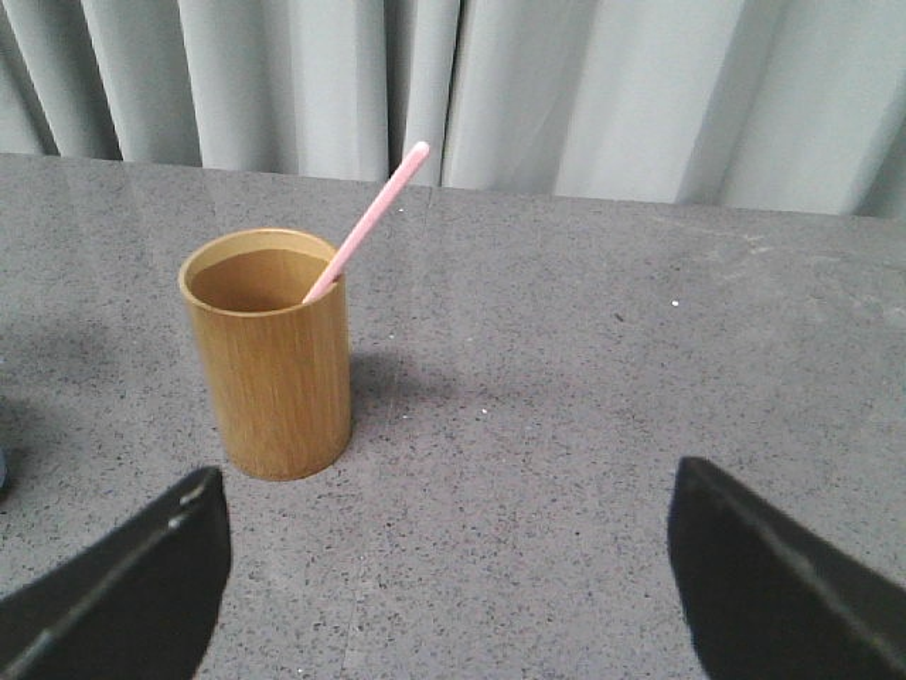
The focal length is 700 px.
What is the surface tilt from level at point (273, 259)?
~84 deg

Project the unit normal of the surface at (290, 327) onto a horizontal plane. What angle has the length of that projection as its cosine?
~3 deg

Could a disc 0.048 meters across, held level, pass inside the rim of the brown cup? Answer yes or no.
yes

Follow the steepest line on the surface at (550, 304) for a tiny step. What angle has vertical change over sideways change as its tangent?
~0 deg

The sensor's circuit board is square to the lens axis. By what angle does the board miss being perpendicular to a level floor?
~41 deg

